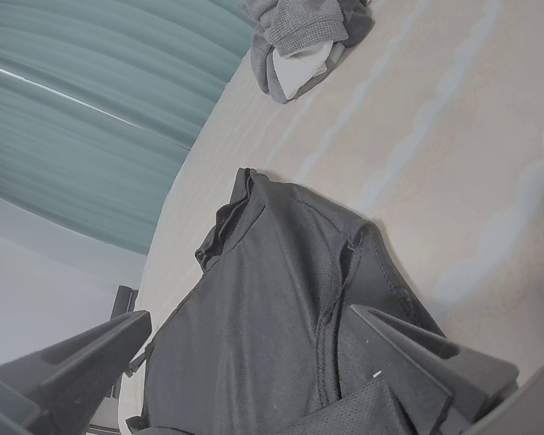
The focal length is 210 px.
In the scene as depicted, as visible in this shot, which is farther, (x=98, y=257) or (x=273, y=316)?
(x=98, y=257)

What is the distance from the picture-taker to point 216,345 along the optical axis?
0.21 metres

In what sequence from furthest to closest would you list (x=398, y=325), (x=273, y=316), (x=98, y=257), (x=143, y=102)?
(x=98, y=257)
(x=143, y=102)
(x=273, y=316)
(x=398, y=325)

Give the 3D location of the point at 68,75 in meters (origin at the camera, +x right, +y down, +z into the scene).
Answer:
(-1.410, -1.000, 0.917)

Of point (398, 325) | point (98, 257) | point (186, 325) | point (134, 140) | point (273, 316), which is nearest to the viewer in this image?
point (398, 325)

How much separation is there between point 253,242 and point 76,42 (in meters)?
1.80

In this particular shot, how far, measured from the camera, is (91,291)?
176.4 centimetres

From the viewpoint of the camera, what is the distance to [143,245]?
2.31m

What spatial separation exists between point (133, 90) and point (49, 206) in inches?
65.63

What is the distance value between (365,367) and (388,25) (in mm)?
286

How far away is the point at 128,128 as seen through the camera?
134.3 centimetres

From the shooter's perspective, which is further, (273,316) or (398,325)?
(273,316)

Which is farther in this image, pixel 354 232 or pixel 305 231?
pixel 305 231

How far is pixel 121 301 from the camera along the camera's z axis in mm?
1914

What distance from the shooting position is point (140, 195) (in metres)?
1.80

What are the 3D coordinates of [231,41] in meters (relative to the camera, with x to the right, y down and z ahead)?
(-0.227, -1.118, 1.107)

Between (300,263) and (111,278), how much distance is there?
265.6 cm

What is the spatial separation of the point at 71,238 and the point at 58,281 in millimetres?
531

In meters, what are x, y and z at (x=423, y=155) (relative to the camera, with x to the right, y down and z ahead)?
(0.092, -0.035, 0.114)

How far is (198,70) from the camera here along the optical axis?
1189 mm

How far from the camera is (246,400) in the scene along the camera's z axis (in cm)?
15.0

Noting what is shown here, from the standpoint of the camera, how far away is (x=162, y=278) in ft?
1.98
